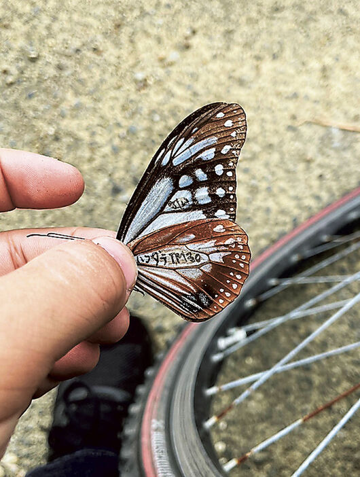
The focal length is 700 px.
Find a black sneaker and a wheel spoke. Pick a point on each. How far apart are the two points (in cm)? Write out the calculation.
Black sneaker: pixel (100, 396), depth ~ 77.1 cm
Wheel spoke: pixel (284, 318), depth ~ 80.3 cm
Difference in the image plane ~ 22.2 cm
Depth difference = 80.3 - 77.1 = 3.2 cm
Total distance = sqrt(difference in the image plane**2 + depth difference**2) = sqrt(22.2**2 + 3.2**2) = 22.4 cm
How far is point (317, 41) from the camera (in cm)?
86.4
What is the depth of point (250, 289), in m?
0.769
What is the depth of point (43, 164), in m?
0.612
